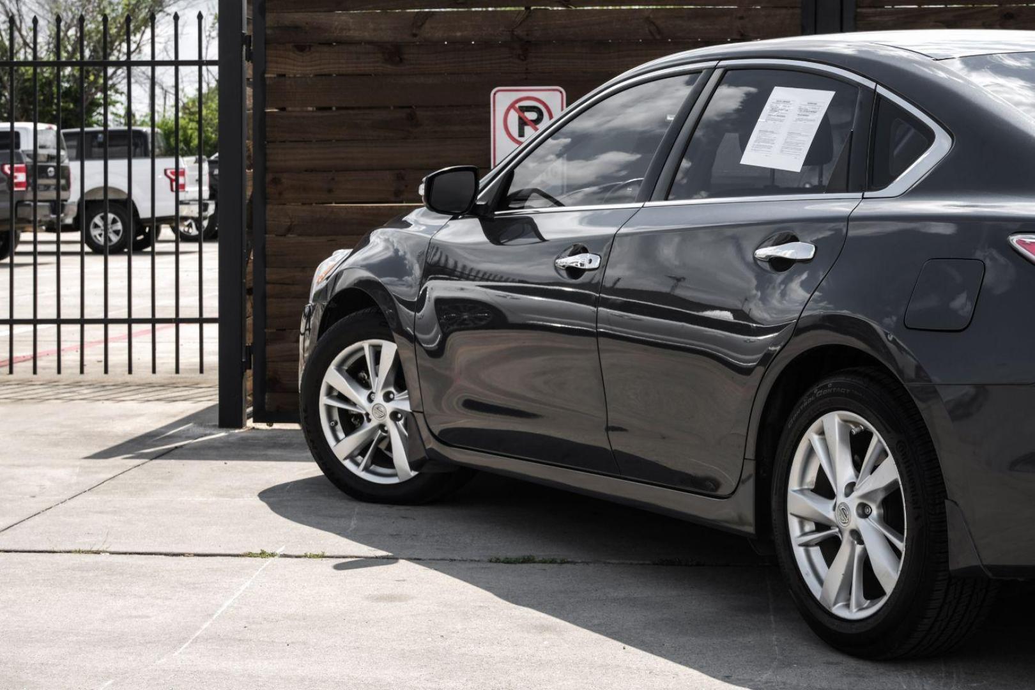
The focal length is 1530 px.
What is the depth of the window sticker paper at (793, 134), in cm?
425.4
